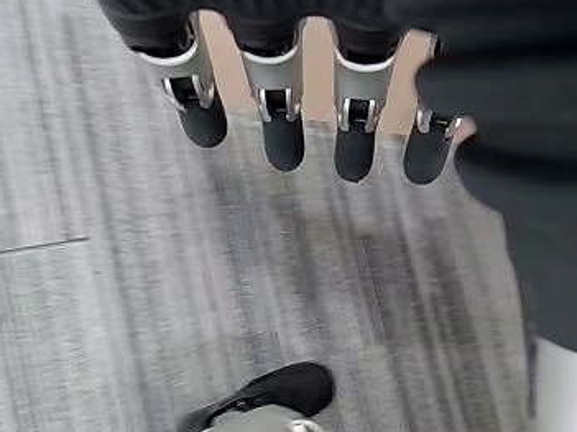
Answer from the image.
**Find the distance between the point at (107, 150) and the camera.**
61.9 centimetres from the camera.

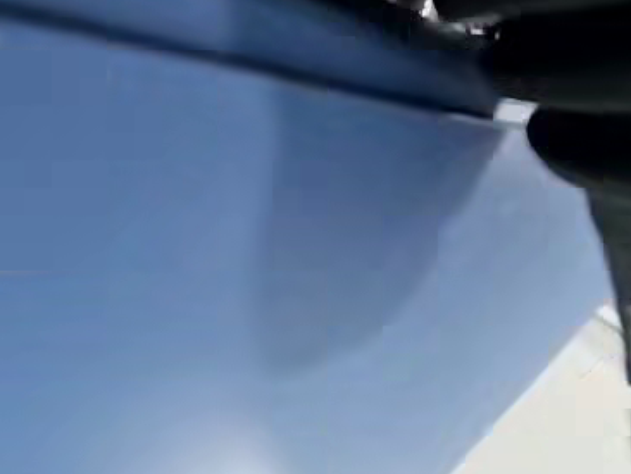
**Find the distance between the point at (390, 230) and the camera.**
7.8 centimetres from the camera.

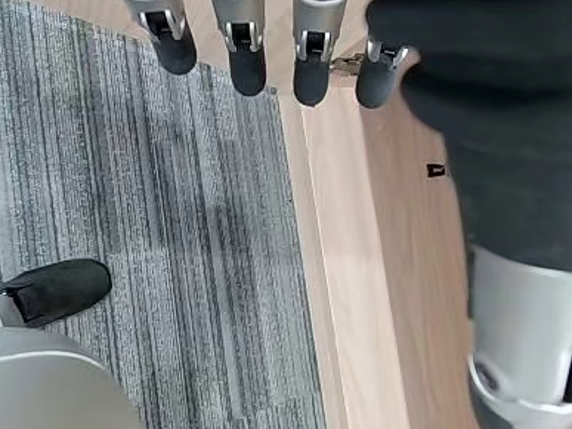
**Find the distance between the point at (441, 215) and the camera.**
75.2 centimetres from the camera.

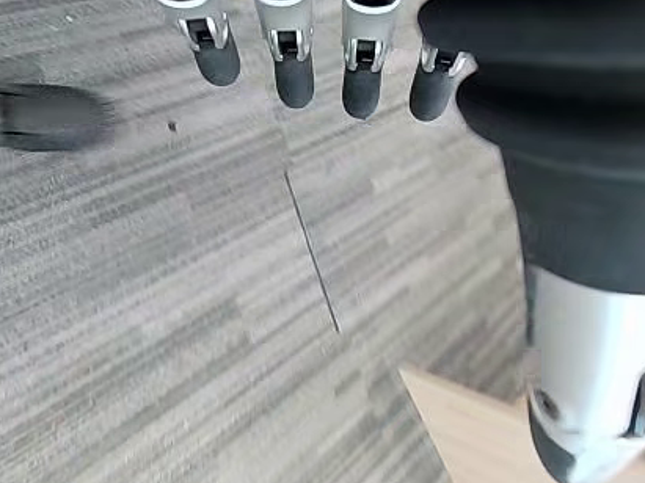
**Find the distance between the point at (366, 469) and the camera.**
89.8 centimetres from the camera.

